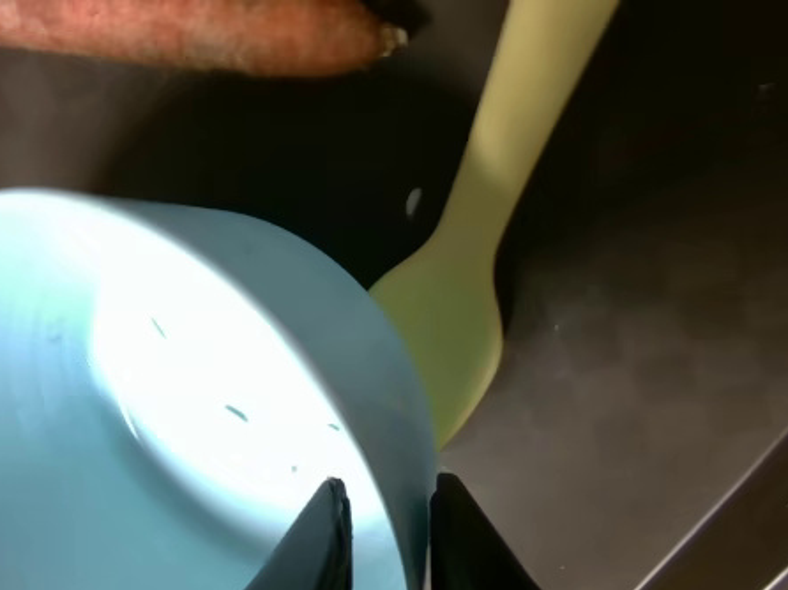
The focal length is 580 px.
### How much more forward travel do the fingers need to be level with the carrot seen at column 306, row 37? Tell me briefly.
Approx. 4.4 centimetres.

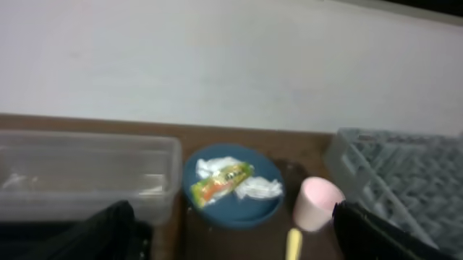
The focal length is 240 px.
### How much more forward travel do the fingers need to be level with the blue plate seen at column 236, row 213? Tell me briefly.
Approx. 26.6 centimetres.

